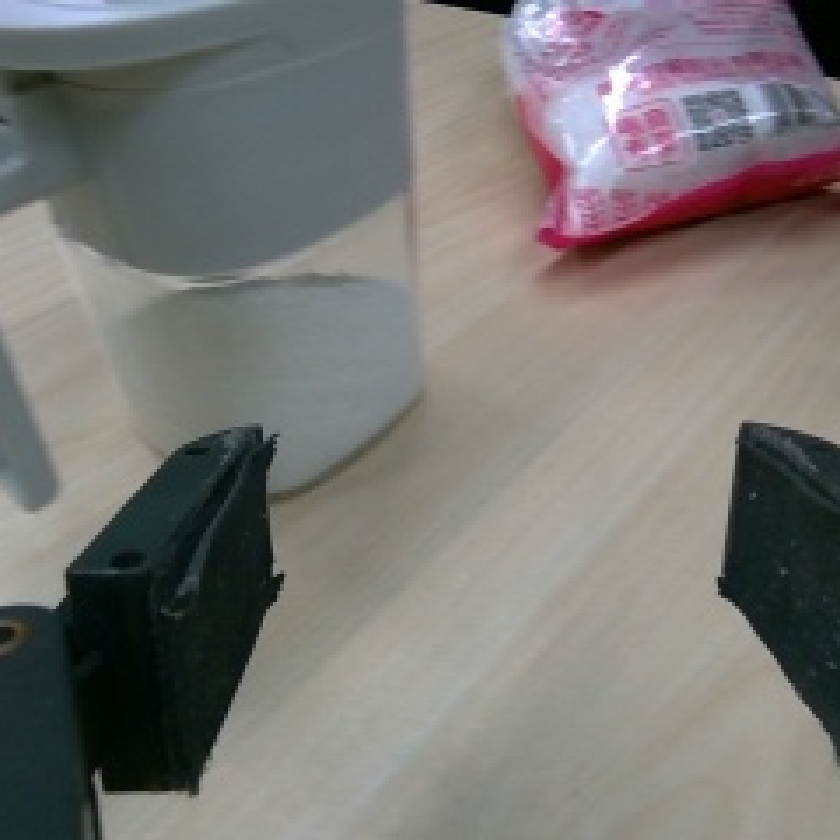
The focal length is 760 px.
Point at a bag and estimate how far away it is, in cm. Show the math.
Position in the image: (680, 113)
Endpoints: (528, 128), (816, 70)
Size in the image = sqrt((816 - 528)**2 + (128 - 70)**2) = 294 px
True size ~ 10.7 cm
Distance = focal length * true size / size in the image = 760 * 10.7 / 294 = 27.7 cm
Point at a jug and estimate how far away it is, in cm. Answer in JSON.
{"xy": [225, 211], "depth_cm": 13.9}
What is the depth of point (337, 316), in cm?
17.1
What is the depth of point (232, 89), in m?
0.128
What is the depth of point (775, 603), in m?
0.089
